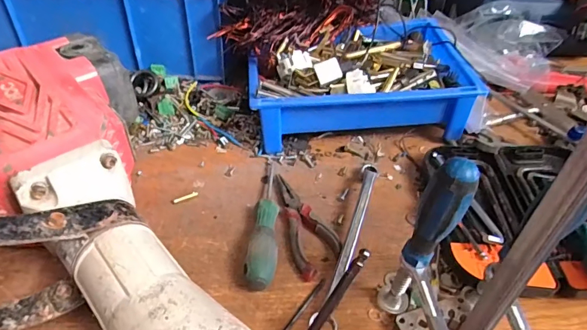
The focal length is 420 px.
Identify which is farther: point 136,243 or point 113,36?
point 113,36

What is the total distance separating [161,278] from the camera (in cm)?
32.5

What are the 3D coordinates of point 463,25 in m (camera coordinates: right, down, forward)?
(0.324, -0.266, 0.793)

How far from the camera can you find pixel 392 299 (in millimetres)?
407

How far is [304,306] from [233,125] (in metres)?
0.312

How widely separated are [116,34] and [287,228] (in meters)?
0.436

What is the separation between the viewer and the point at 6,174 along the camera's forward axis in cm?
37.2

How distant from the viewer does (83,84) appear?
501 mm

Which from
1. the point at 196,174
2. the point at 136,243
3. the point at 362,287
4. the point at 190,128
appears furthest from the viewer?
the point at 190,128

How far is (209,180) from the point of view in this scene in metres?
0.540

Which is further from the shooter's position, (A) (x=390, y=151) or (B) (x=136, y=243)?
(A) (x=390, y=151)

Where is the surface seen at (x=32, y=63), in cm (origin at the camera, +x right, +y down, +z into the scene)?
(-31.5, -12.2, 50.3)

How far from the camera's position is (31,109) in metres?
0.442

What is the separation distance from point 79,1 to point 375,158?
0.509 m

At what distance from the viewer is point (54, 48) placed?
0.537 meters

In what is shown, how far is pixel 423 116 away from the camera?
22.45 inches

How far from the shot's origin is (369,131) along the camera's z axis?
0.616 meters

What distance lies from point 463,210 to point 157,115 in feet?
1.572

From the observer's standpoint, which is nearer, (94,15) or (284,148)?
(284,148)

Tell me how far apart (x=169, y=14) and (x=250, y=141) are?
24.5 cm

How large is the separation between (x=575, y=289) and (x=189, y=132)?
50.3 cm

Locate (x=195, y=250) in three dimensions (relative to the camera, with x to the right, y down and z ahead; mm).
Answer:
(-107, 93, 455)

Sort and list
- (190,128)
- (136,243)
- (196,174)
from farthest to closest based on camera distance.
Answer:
(190,128), (196,174), (136,243)
